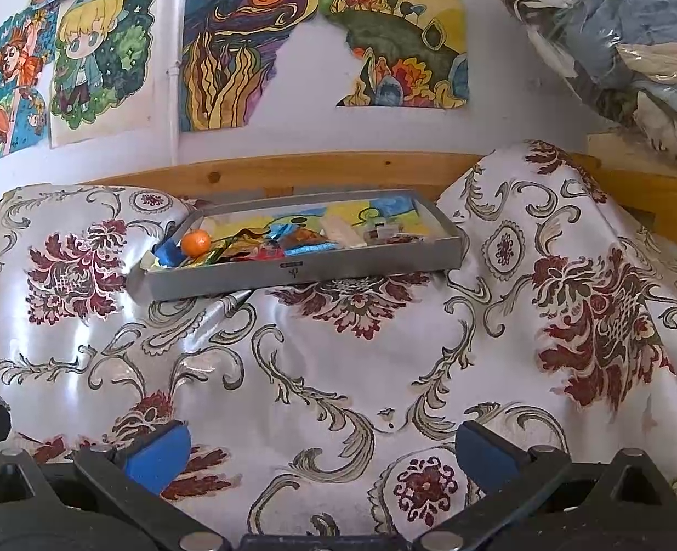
Q1. Pixel (x=60, y=170) is how far from the camera?
A1. approx. 70.9 cm

Q2. Give me the direct distance from pixel (x=365, y=0) to pixel (x=337, y=31).
A2. approx. 8.4 cm

Q3. What's the distance from my viewpoint to pixel (x=424, y=15)?
A3. approx. 63.8 cm

